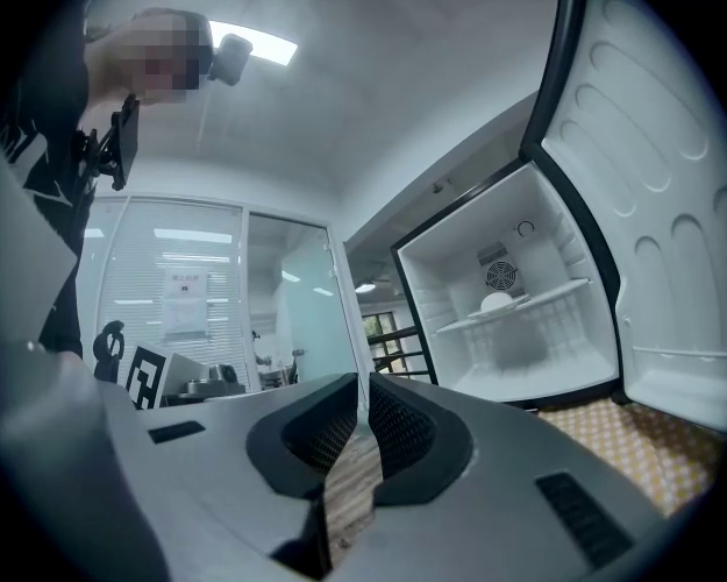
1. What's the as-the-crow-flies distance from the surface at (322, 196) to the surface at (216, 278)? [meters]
1.56 meters
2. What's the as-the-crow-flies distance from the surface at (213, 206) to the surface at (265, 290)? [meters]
0.93 meters
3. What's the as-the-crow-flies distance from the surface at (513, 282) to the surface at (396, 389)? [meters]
0.52 meters
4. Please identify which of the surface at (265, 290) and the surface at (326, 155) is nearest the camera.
the surface at (265, 290)
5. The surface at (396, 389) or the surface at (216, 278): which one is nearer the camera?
the surface at (396, 389)
